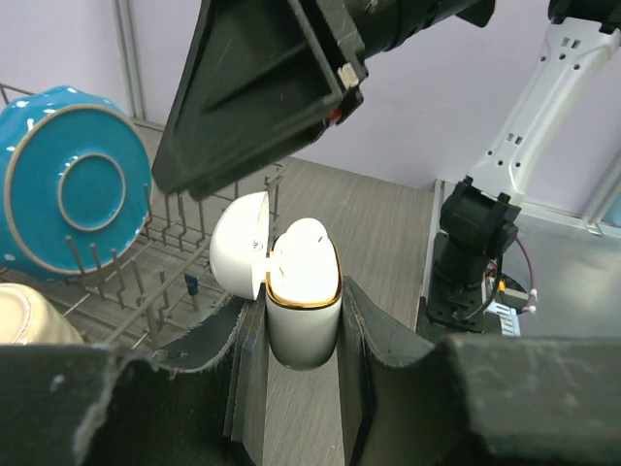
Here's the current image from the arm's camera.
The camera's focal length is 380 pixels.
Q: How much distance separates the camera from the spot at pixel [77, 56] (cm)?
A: 73.8
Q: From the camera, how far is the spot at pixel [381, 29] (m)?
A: 0.179
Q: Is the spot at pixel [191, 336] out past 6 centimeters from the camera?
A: yes
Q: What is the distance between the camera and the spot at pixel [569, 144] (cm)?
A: 67.6
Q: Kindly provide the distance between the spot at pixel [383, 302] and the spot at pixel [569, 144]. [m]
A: 0.479
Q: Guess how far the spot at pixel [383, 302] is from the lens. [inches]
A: 19.6
